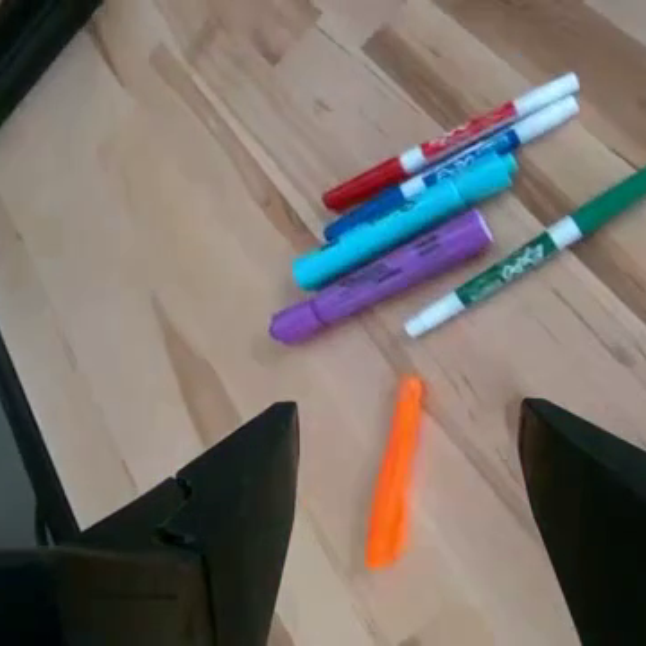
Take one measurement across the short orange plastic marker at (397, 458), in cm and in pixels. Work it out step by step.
Real size ≈ 9.0 cm
Edges: (383, 569), (408, 373)
Apparent size = √((408 − 383)² + (569 − 373)²) = 198 px
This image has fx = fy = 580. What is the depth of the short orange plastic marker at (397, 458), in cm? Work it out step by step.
Distance = focal length × real size ÷ apparent size = 580 × 9.0 ÷ 198 = 26.4 cm
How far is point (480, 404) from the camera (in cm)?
26.5
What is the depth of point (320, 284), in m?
0.30
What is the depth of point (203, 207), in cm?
35.9
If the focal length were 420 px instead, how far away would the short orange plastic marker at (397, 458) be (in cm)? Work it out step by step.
Distance = focal length × real size ÷ apparent size = 420 × 9.0 ÷ 198 = 19.1 cm
